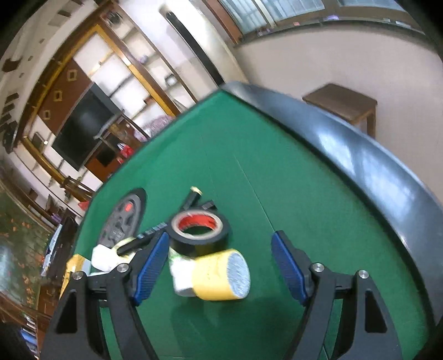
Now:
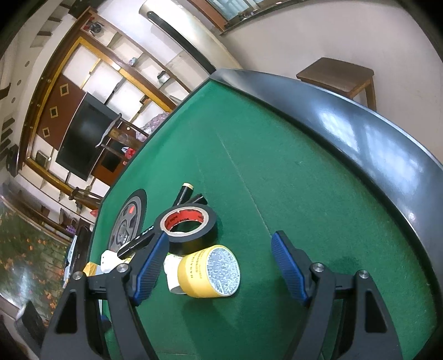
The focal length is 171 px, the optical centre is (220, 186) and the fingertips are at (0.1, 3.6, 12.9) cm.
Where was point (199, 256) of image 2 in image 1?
[217, 259]
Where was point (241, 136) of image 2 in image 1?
[253, 150]
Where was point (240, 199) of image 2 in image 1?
[251, 209]
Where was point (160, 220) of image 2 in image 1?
[170, 221]
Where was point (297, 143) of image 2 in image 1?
[306, 162]
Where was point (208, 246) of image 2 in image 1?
[221, 250]
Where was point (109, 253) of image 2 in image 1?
[103, 249]
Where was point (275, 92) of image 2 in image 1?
[286, 112]
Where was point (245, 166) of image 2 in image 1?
[256, 178]
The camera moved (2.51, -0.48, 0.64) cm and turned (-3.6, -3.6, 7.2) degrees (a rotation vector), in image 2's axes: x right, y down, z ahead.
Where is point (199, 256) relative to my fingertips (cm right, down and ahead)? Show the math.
Same point in image 1: (217, 259)
Lens distortion: small
Without the rotation = (217, 259) rotated by (3.6, 3.6, -7.2) degrees = (236, 246)
Parallax in x = 236 - 199 = 37 px
Pixels from centre = 236 - 220 = 16 px
Depth = (focal length · move right - pixels from centre · move ahead) / parallax = (171 · 2.51 - 16 · 0.64) / 37 = (429.21 - 10.24) / 37 = 418.97 / 37 = 11.3 cm
Right of the camera ≈ -1.5 cm
Down from the camera ≈ 4.9 cm
From the fingertips = (right, down, depth) - fingertips = (-1.5, 4.9, 11.3) - (0.1, 3.6, 12.9) = (-1.6, 1.3, -1.6) cm
Between the fingers? yes
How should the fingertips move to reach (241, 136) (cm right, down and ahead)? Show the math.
Same point in image 1: (253, 150)
Lens distortion: small
Without the rotation = (253, 150) rotated by (3.6, 3.6, -7.2) degrees = (259, 133)
Parallax in x = 259 - 241 = 18 px
Pixels from centre = 259 - 220 = 39 px
Depth = (focal length · move right - pixels from centre · move ahead) / parallax = (171 · 2.51 - 39 · 0.64) / 18 = (429.21 - 24.96) / 18 = 404.25 / 18 = 22.5 cm
Right of the camera ≈ 2.8 cm
Down from the camera ≈ -6.8 cm
From the fingertips = (right, down, depth) - fingertips = (2.8, -6.8, 22.5) - (0.1, 3.6, 12.9) = (2.7, -10.4, 9.6) cm
Between the fingers? no
